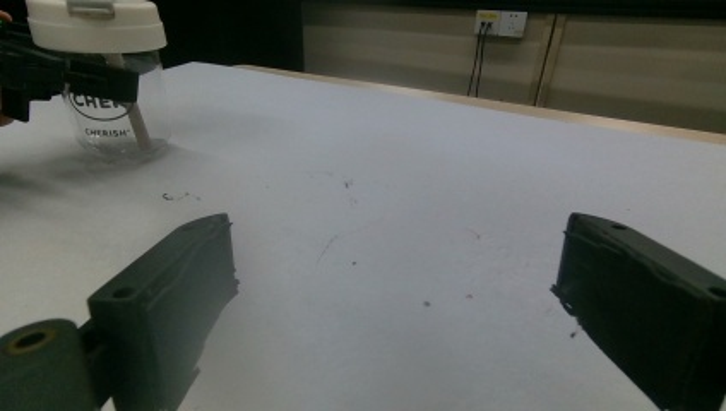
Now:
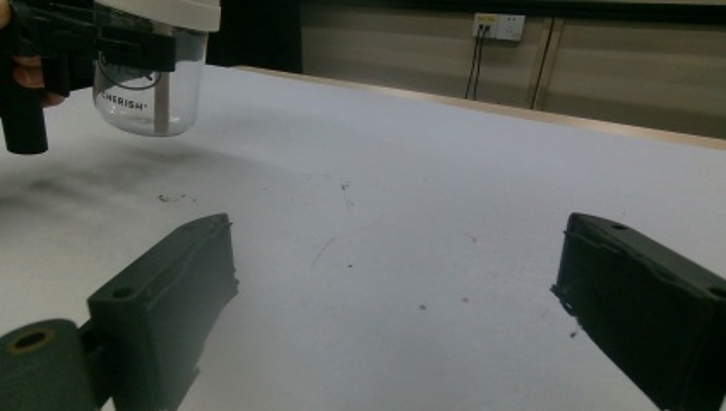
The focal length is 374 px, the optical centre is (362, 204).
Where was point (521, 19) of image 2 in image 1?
[523, 16]
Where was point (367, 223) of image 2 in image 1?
[371, 220]
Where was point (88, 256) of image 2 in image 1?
[93, 254]
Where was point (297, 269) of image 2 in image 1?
[301, 267]
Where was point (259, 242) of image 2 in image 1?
[263, 240]
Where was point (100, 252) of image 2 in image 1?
[105, 251]
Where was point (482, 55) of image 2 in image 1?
[483, 52]
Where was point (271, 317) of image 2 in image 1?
[276, 314]
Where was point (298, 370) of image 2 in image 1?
[304, 367]
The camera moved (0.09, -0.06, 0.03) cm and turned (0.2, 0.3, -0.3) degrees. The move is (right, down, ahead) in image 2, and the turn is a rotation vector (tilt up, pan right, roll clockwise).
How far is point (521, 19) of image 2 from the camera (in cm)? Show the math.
Match in image 1: (523, 16)
Lens distortion: small
With the camera's turn undone = (523, 16) rotated by (-0.2, -0.3, 0.3) degrees = (521, 19)
Disparity in x = 521 - 521 = 0 px, too small to triangulate
Estimated depth ≈ 128.9 cm
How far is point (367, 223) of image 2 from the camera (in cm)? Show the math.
Match in image 1: (371, 220)
Lens distortion: small
With the camera's turn undone = (371, 220) rotated by (-0.2, -0.3, 0.3) degrees = (369, 221)
Disparity in x = 369 - 367 = 2 px, too small to triangulate
Estimated depth ≈ 23.7 cm
